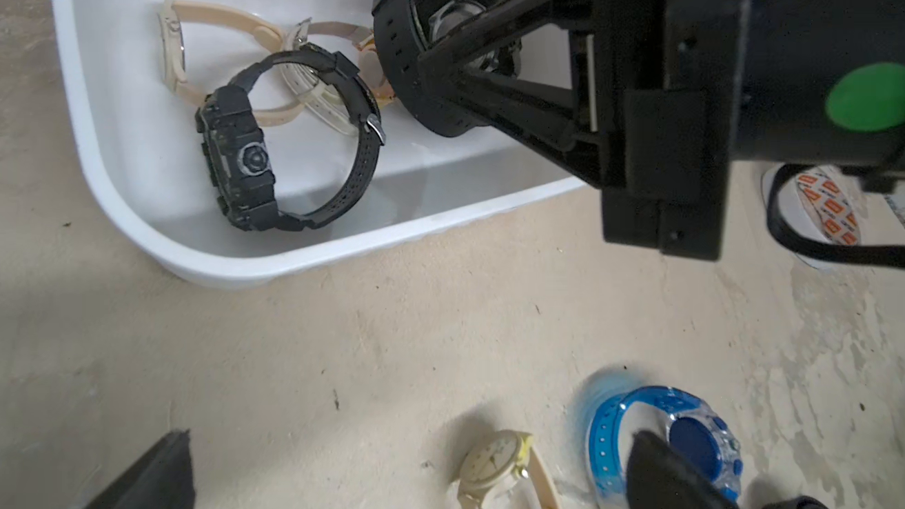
Query: Work out how the tool tip must move in its own frame to touch the cream watch at x=501, y=461. Answer in centimeters. Answer in JSON. Count right and down and forward as positive.
Result: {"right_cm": 4, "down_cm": 9, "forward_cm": 6}
Query: Work out how the tool tip must move in its own frame to touch the black watch at x=235, y=150. Answer in centimeters. Answer in JSON. Positive means right and down and forward.
Result: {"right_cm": -7, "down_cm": -2, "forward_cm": 10}
